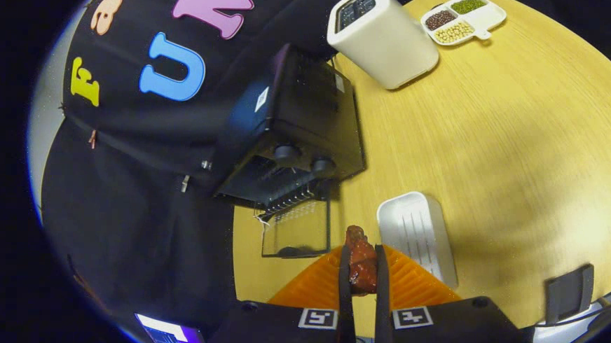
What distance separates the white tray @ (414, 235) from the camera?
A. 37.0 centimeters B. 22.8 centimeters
B
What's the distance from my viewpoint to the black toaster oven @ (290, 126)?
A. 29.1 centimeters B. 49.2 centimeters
A
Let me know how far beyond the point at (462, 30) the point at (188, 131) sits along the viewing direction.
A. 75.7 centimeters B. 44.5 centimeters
A
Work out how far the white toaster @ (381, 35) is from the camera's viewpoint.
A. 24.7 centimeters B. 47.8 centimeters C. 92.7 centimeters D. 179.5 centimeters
A
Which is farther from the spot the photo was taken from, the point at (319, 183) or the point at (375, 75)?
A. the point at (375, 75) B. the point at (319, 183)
B
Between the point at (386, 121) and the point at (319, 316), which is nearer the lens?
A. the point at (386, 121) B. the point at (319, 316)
B
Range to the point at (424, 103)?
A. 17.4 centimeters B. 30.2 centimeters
B
